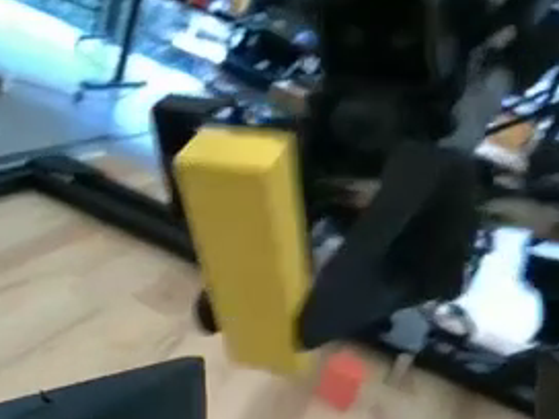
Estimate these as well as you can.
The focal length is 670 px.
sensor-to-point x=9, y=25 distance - 482.9 centimeters
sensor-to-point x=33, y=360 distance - 44.9 centimeters
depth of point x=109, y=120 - 391.5 centimeters
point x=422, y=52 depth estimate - 23.4 centimeters
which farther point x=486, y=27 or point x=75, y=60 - point x=75, y=60
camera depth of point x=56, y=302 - 52.3 centimeters
